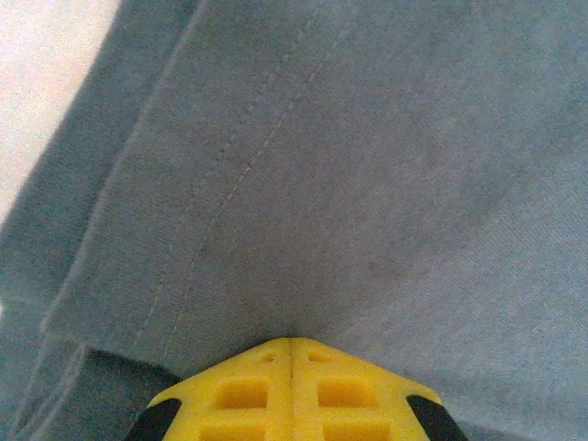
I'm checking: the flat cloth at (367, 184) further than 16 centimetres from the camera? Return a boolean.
False

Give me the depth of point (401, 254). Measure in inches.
Roughly 3.2 inches.

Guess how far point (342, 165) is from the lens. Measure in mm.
I'd estimate 73 millimetres.

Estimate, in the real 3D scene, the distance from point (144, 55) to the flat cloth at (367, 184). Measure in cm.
Around 4.9 centimetres.

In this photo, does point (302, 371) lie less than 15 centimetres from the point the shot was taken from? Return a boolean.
True

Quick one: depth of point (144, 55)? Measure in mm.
Estimated at 63 millimetres.

